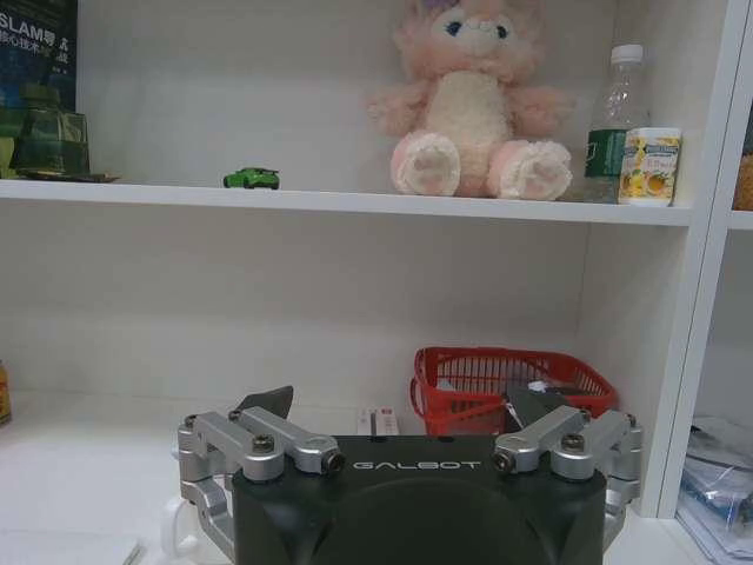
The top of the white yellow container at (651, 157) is 16 in above the shelf.
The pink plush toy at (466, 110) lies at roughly 21 in from the camera.
